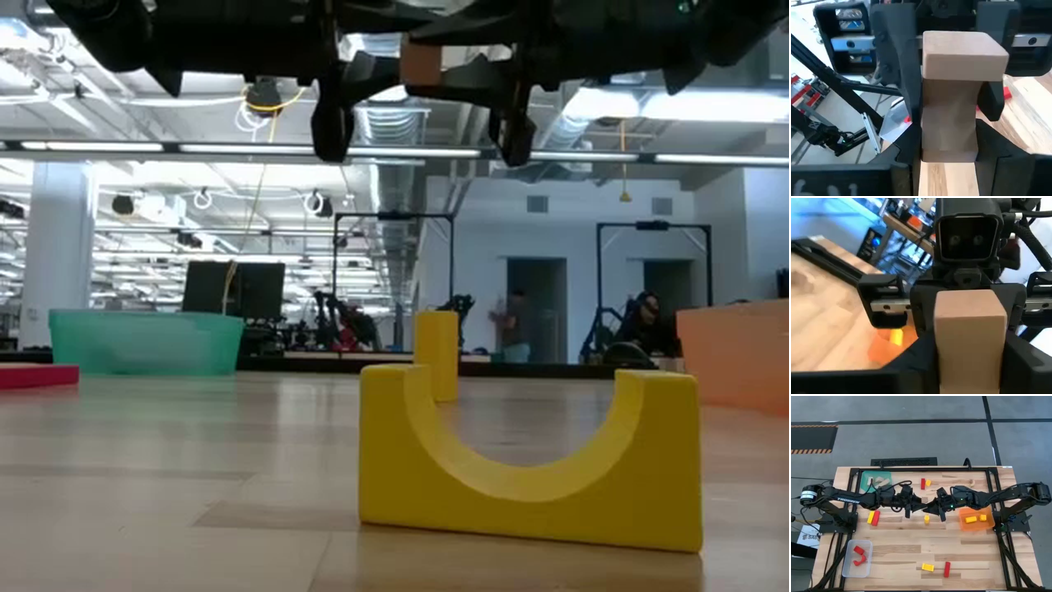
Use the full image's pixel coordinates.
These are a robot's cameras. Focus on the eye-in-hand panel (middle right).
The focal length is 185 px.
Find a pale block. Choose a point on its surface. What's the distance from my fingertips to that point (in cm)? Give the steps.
Where the fingertips would meet: pixel (963, 334), depth ≈ 11.0 cm
Pale block: pixel (968, 351), depth ≈ 8.0 cm
Forward = object depth − fingertip depth = 8.0 − 11.0 = -3.0 cm
Right of the fingertips ≈ -0.1 cm
Down from the fingertips ≈ 0.3 cm
Straight-line distance = √(forward² + right² + down²) = √((-3.0)² + (-0.1)² + 0.3²) = 3.0 cm
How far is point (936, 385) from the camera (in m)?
0.084
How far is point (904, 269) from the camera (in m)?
2.652
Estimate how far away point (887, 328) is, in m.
0.185
